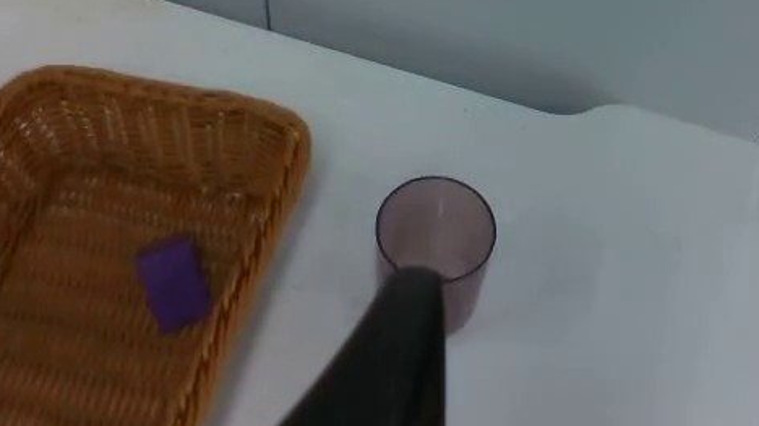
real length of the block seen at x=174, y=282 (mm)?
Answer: Around 54 millimetres
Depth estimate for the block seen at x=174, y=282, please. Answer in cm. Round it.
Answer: Around 60 centimetres
